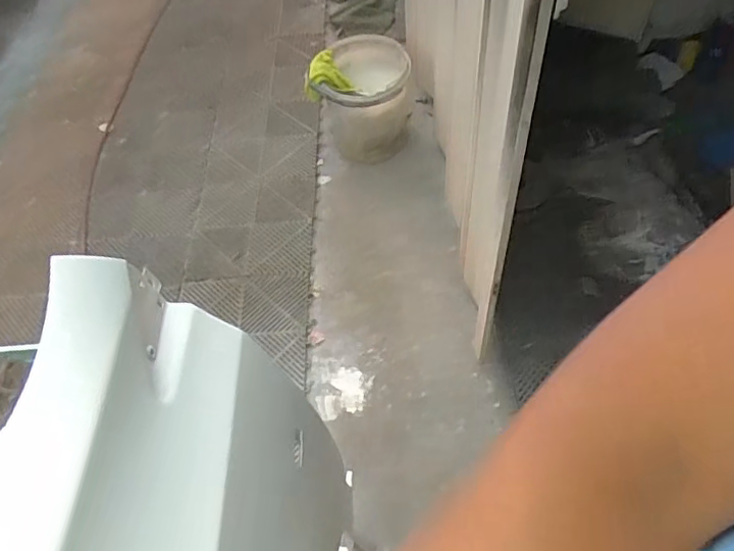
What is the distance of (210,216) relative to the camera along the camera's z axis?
1.91 m

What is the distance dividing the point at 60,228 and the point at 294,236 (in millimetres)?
746

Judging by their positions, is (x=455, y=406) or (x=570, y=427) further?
(x=455, y=406)

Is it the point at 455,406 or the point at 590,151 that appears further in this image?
the point at 590,151

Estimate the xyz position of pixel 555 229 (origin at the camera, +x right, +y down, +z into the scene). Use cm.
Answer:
(56.2, -13.8, 172.8)

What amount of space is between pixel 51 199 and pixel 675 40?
226.8 cm

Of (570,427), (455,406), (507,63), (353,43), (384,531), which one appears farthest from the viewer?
(353,43)

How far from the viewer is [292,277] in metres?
1.77

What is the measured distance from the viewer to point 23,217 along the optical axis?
191.0 cm

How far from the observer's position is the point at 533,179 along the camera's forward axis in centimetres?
176.7

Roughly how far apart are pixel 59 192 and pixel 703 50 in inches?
88.65

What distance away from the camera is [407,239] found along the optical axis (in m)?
1.93

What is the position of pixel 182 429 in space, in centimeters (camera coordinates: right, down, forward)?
(-18.3, 15.3, 58.2)

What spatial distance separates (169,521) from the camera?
0.56 metres

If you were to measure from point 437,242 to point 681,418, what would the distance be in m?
1.79

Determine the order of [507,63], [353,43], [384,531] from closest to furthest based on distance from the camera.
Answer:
[507,63], [384,531], [353,43]

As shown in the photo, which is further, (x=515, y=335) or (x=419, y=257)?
(x=419, y=257)

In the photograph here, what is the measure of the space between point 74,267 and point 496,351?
3.989ft

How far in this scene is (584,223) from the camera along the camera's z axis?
68.14 inches

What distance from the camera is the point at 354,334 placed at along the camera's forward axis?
165.5cm

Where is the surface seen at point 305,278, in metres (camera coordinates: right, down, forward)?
(-0.187, 0.008, 1.770)

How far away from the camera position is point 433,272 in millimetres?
1769

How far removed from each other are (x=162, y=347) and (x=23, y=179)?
1.71 m
